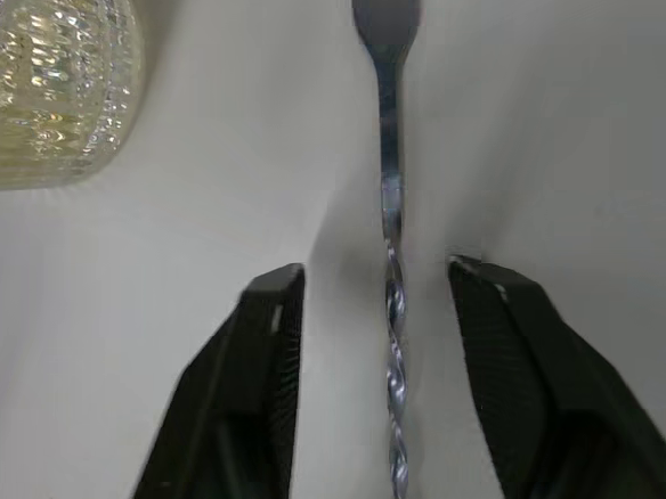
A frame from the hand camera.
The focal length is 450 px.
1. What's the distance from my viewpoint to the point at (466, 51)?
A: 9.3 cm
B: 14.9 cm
A
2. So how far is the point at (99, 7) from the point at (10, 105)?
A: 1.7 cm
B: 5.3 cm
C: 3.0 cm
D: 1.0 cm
C
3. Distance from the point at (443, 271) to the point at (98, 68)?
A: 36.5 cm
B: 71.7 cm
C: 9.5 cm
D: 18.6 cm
C
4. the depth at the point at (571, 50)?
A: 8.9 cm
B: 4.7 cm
A
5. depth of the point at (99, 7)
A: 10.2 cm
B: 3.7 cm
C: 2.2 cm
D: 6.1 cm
A
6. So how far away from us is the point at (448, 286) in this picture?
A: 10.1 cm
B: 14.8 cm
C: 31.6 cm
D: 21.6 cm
A
